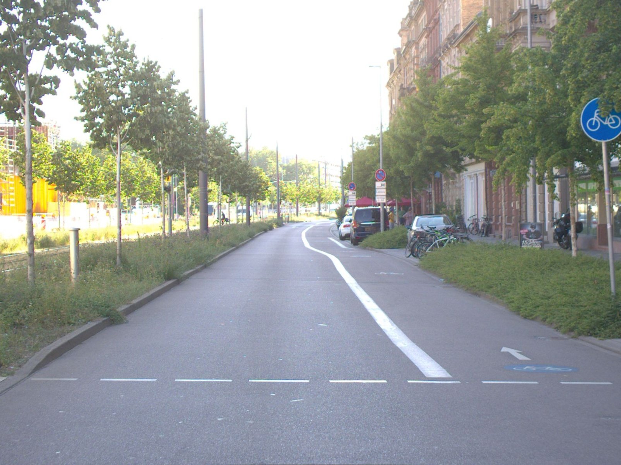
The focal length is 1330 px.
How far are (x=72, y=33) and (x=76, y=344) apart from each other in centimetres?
617

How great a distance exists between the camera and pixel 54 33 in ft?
64.5

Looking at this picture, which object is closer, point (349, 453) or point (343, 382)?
point (349, 453)

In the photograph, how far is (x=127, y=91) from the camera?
92.1ft

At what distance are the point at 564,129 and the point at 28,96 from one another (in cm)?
1324

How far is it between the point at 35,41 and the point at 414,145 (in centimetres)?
4090

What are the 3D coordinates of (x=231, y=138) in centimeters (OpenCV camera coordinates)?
(-354, -416, 5924)

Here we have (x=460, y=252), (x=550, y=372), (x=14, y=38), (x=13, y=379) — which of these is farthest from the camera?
(x=460, y=252)

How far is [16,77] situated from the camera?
19.2 meters

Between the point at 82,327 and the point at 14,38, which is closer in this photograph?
the point at 82,327

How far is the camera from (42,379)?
12.4 m

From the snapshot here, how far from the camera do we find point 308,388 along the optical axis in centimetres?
1189

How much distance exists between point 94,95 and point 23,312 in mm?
14068

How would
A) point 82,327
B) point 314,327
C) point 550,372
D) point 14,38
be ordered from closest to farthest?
point 550,372 → point 82,327 → point 314,327 → point 14,38

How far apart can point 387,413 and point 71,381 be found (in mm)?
3347

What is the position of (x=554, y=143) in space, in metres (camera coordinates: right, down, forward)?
(5.40, -1.96, 29.40)

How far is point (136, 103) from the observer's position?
28142 mm

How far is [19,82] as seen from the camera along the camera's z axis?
62.8ft

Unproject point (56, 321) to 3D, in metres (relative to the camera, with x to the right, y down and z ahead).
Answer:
(-3.21, 1.12, 16.80)

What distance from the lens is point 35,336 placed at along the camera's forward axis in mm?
15736

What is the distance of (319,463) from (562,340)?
9787 mm

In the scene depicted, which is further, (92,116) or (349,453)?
(92,116)

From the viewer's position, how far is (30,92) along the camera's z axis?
19.4 metres
